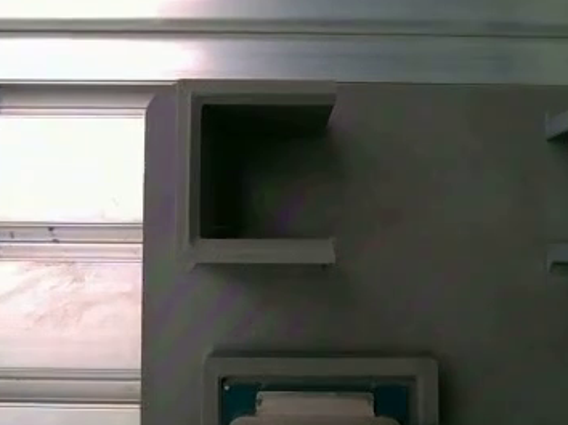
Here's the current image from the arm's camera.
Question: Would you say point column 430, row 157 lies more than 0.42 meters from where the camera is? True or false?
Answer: false

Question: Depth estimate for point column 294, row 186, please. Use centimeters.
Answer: 17.0 centimeters

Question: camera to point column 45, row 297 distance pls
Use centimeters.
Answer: 17.4 centimeters

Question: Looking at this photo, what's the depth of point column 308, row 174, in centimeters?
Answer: 17.0 centimeters

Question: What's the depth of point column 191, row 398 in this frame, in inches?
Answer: 6.5 inches

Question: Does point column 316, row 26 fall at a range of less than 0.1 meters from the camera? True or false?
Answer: false

